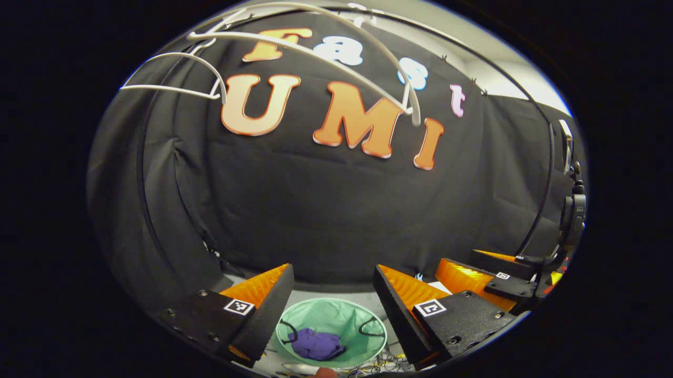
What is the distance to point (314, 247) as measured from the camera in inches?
29.69

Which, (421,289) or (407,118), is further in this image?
(407,118)

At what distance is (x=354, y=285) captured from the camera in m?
0.891

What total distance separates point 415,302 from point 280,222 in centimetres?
69.4

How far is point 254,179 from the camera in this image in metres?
0.632

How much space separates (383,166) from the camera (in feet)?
2.294

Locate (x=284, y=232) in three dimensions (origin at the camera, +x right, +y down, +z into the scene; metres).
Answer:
(-0.231, 0.213, 0.713)

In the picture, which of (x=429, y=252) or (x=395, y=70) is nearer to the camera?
(x=395, y=70)

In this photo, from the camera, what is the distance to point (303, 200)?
0.681m

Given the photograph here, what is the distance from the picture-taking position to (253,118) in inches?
21.88

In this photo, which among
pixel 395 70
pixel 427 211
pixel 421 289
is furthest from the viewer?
pixel 427 211

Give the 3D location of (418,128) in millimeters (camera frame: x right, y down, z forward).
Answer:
(395, -339, 677)

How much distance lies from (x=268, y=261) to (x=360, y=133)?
0.816m

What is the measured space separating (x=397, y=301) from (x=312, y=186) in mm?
615

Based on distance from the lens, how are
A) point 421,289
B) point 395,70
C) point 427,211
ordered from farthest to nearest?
point 427,211
point 395,70
point 421,289

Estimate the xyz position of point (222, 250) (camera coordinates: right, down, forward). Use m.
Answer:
(-0.615, 0.363, 0.710)

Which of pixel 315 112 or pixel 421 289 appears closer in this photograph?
pixel 421 289

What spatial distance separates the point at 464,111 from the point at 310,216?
1101mm

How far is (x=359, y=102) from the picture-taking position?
0.582 metres

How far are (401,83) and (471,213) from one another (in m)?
0.860

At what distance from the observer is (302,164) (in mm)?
637

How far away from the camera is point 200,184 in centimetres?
61.0

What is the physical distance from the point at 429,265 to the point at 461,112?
105.7 cm
